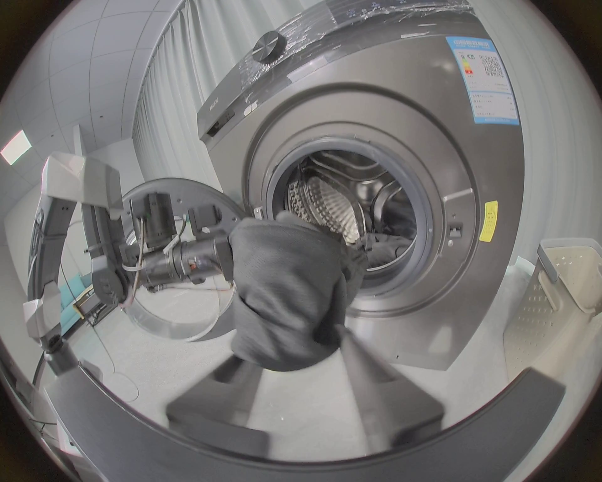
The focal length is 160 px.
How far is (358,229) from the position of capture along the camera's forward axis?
566 mm

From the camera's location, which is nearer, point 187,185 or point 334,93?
point 334,93

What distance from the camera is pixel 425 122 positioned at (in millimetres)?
134

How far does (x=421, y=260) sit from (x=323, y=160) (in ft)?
1.453

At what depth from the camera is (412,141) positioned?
156 mm

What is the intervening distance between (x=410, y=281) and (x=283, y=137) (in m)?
0.332

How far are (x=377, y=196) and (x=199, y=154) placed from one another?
4.818ft

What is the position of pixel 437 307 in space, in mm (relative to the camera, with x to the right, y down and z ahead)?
(251, 124, 231)

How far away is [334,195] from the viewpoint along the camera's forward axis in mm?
562

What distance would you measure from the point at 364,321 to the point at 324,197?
0.431m

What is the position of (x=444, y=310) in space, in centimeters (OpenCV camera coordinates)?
(26.4, 12.9, 22.3)

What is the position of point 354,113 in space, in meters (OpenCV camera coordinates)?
(0.071, -0.166, 0.174)

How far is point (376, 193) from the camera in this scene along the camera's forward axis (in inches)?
18.20

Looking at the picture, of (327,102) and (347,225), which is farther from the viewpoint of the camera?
(347,225)

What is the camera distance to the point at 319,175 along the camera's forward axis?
564mm

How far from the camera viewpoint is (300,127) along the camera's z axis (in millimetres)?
225

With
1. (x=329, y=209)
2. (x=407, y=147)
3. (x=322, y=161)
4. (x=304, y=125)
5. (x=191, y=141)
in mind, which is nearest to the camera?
(x=407, y=147)

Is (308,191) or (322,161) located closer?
(322,161)

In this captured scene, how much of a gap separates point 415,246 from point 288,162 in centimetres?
24.8

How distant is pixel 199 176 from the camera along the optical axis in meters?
1.335

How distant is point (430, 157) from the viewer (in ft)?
0.500

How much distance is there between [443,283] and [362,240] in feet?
0.774

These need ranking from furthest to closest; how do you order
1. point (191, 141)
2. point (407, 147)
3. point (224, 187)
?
1. point (191, 141)
2. point (224, 187)
3. point (407, 147)
